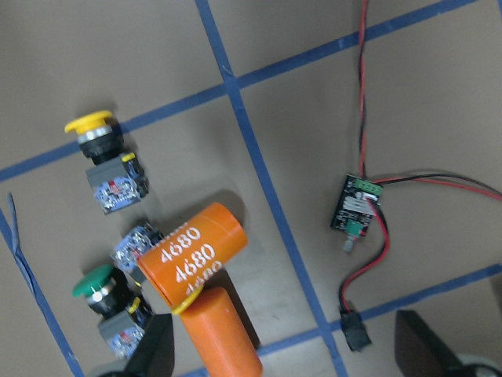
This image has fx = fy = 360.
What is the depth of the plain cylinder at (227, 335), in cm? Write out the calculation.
Physical span ≈ 4.4 cm
Edges: (198, 351), (244, 327)
Apparent span = √((244 − 198)² + (351 − 327)²) = 52 px
Depth = focal length × physical span ÷ apparent span = 360 × 4.4 ÷ 52 = 30.5 cm
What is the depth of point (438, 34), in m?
0.304
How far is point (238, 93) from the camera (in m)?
0.310
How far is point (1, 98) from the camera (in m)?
0.311
